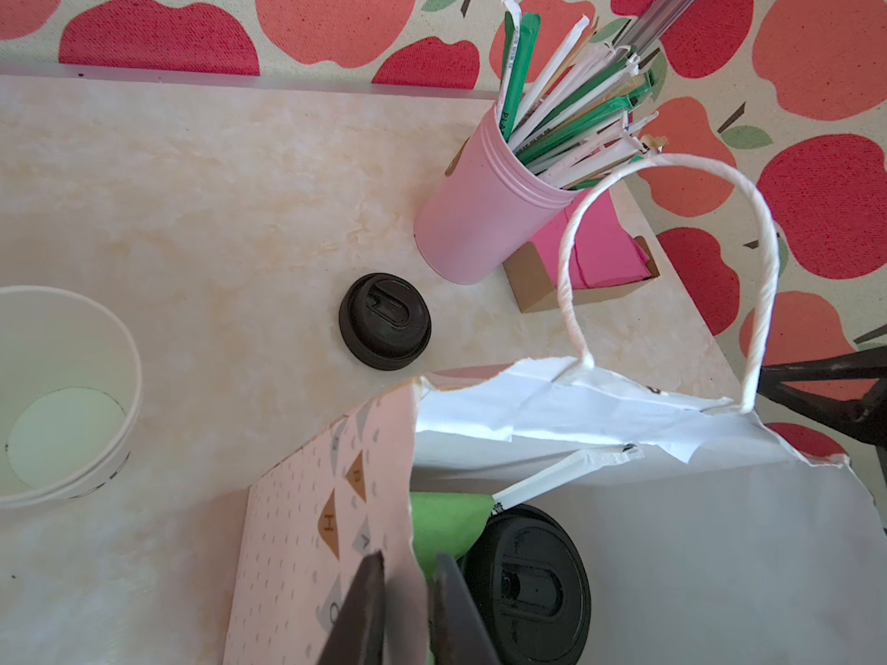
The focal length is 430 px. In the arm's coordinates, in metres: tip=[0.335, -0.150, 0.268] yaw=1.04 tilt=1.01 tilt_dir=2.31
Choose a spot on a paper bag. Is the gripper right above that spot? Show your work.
Paper bag: at (306, 550)
Going straight down, the gripper lands at: (409, 571)
Error right in the picture ≈ -0.007 m
Error up in the picture ≈ 0.005 m
Picture right, in the arm's axes = (cos(yaw), sin(yaw)) = (cos(1.04), sin(1.04)) = (0.506, 0.862)
Picture up, in the arm's axes = (-sin(yaw), cos(yaw)) = (-0.862, 0.506)
Move = error right × picture right + error up × picture up = -0.007 × (0.506, 0.862) + 0.005 × (-0.862, 0.506) = (-0.008, -0.004) m
Target = tip + move = (0.335, -0.150) + (-0.008, -0.004) = (0.327, -0.154) m
Distance to move = √((-0.008)² + (-0.004)²) = 0.009 m
Lined up (within 0.02 m)? 0.009 < 0.02, so yes
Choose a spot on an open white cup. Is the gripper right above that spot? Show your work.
Open white cup: at (6, 396)
Going straight down, the gripper lands at: (409, 571)
Error right in the picture ≈ -0.149 m
Error up in the picture ≈ 0.078 m
Picture right, in the arm's axes = (cos(yaw), sin(yaw)) = (cos(1.04), sin(1.04)) = (0.506, 0.862)
Picture up, in the arm's axes = (-sin(yaw), cos(yaw)) = (-0.862, 0.506)
Move = error right × picture right + error up × picture up = -0.149 × (0.506, 0.862) + 0.078 × (-0.862, 0.506) = (-0.143, -0.089) m
Target = tip + move = (0.335, -0.150) + (-0.143, -0.089) = (0.192, -0.239) m
Distance to move = √((-0.143)² + (-0.089)²) = 0.168 m
Lined up (within 0.02 m)? 0.168 ≥ 0.02, so no
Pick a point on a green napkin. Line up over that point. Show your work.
Green napkin: at (446, 523)
Going straight down, the gripper lands at: (409, 571)
Error right in the picture ≈ 0.076 m
Error up in the picture ≈ 0.019 m
Picture right, in the arm's axes = (cos(yaw), sin(yaw)) = (cos(1.04), sin(1.04)) = (0.506, 0.862)
Picture up, in the arm's axes = (-sin(yaw), cos(yaw)) = (-0.862, 0.506)
Move = error right × picture right + error up × picture up = 0.076 × (0.506, 0.862) + 0.019 × (-0.862, 0.506) = (0.022, 0.075) m
Target = tip + move = (0.335, -0.150) + (0.022, 0.075) = (0.357, -0.075) m
Distance to move = √(0.022² + 0.075²) = 0.078 m
Lined up before moving (within 0.02 m)? 0.078 ≥ 0.02, so no
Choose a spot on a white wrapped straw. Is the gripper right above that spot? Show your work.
White wrapped straw: at (568, 470)
Going straight down, the gripper lands at: (409, 571)
Error right in the picture ≈ 0.121 m
Error up in the picture ≈ 0.040 m
Picture right, in the arm's axes = (cos(yaw), sin(yaw)) = (cos(1.04), sin(1.04)) = (0.506, 0.862)
Picture up, in the arm's axes = (-sin(yaw), cos(yaw)) = (-0.862, 0.506)
Move = error right × picture right + error up × picture up = 0.121 × (0.506, 0.862) + 0.040 × (-0.862, 0.506) = (0.027, 0.125) m
Target = tip + move = (0.335, -0.150) + (0.027, 0.125) = (0.362, -0.025) m
Distance to move = √(0.027² + 0.125²) = 0.128 m
Lined up (within 0.02 m)? 0.128 ≥ 0.02, so no
